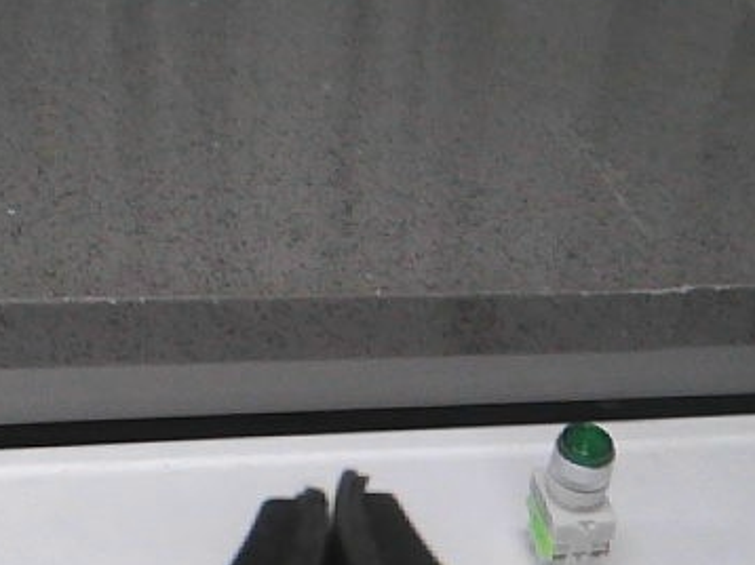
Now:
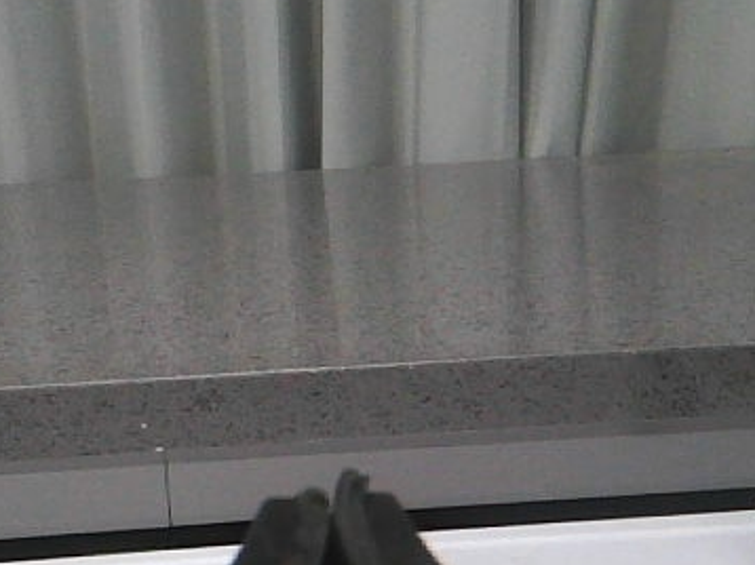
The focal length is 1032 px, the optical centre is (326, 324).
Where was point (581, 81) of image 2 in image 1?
out of view
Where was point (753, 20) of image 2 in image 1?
out of view
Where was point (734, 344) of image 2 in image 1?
[536, 294]
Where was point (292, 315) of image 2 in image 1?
[94, 198]
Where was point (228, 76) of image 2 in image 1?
out of view
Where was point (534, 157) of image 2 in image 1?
out of view
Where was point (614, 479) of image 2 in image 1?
[407, 395]
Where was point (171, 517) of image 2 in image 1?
out of view
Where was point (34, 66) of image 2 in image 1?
out of view
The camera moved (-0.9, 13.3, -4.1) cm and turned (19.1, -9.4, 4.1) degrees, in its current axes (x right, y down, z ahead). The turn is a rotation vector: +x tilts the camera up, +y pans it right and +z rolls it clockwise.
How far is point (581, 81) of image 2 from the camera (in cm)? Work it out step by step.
In image 1: out of view, so can't triangulate
Depth ≈ 110.4 cm
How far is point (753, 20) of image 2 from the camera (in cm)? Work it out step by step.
In image 1: out of view, so can't triangulate
Depth ≈ 111.8 cm
